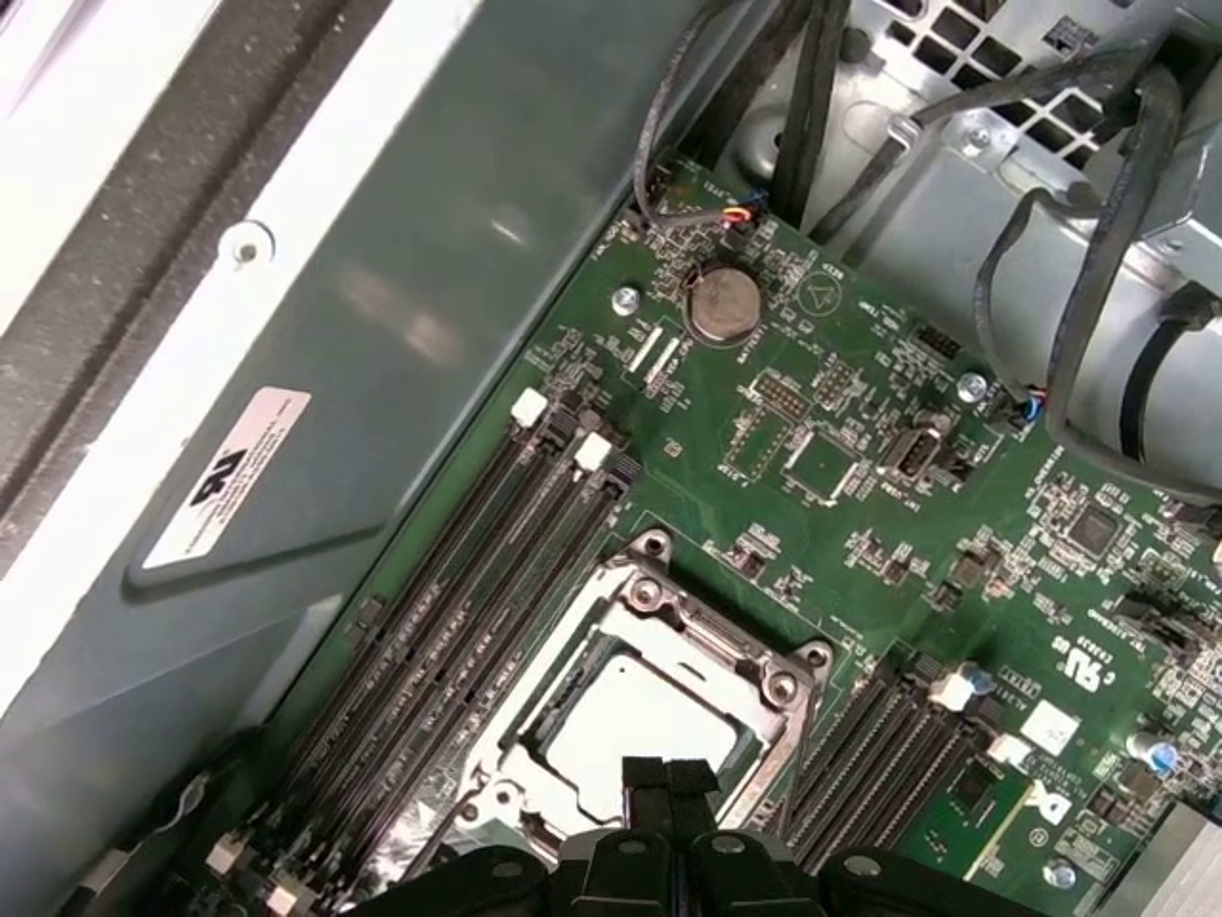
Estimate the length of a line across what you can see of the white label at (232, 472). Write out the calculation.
Actual size ≈ 3.0 cm
Opposite edges: (172, 563), (288, 390)
Size in pixels = √((288 - 172)² + (563 - 390)²) = 208 px
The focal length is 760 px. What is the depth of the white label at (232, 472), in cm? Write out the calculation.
Depth = focal length × actual size / size in pixels = 760 × 3.0 / 208 = 11.0 cm
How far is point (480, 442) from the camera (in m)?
0.214
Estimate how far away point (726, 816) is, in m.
0.211
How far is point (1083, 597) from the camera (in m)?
0.212
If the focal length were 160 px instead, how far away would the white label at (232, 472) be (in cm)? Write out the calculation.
Depth = focal length × actual size / size in pixels = 160 × 3.0 / 208 = 2.3 cm
